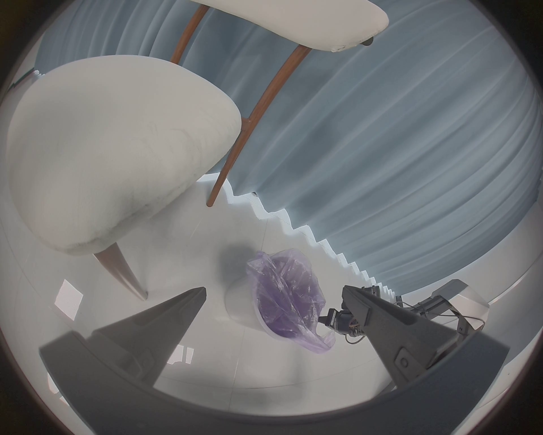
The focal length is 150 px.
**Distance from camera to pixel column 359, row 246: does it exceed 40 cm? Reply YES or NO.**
YES

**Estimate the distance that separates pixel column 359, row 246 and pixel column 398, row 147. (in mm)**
It comes to 724 mm.

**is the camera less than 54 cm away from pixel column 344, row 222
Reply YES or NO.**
NO

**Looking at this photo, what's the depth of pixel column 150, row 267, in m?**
It's about 0.367 m away.

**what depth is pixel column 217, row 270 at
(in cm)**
Close to 50.3 cm.

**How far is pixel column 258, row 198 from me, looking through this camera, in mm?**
Depth: 850 mm.

